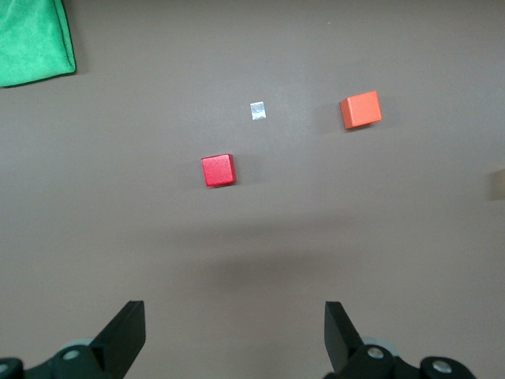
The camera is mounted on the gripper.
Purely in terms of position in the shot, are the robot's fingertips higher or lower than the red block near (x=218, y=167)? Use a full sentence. The robot's fingertips are lower in the shot.
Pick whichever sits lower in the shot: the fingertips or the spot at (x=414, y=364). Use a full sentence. The spot at (x=414, y=364) is lower in the shot.
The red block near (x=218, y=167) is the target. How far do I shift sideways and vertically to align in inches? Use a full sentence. The end effector points straight at the red block near (x=218, y=167) after shifting 2.1 inches to the left and 2.9 inches up.
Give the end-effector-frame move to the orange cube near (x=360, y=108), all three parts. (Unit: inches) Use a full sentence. Expressed in the hand's own frame, the displacement to the orange cube near (x=360, y=108) is 7.2 inches to the right, 6.7 inches up and 14.0 inches forward.
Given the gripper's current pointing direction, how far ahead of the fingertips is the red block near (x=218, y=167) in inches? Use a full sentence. The axial distance from the jaws to the red block near (x=218, y=167) is 14.4 inches.
